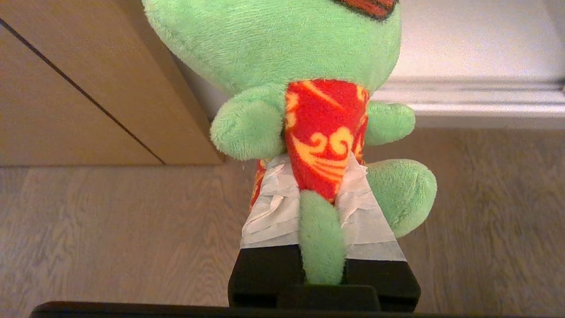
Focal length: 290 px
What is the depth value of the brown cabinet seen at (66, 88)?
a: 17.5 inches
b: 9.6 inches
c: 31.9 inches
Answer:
a: 17.5 inches
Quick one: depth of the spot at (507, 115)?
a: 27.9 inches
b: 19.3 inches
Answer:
a: 27.9 inches
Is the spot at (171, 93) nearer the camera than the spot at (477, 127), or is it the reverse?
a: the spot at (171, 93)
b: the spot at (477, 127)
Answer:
a: the spot at (171, 93)
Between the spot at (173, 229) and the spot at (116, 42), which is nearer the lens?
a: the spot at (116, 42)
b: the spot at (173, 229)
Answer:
a: the spot at (116, 42)
